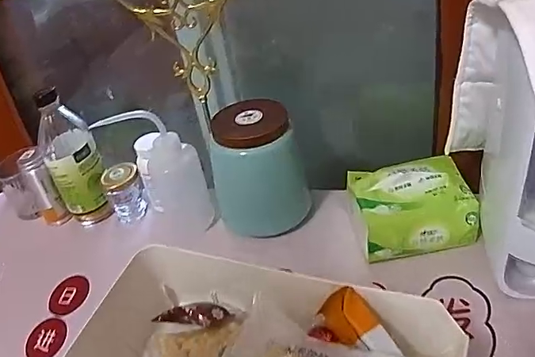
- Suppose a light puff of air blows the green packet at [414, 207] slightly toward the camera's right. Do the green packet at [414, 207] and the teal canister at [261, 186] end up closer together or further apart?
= further apart
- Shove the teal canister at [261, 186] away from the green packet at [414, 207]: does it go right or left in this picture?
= left
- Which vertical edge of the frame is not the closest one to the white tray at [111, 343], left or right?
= right
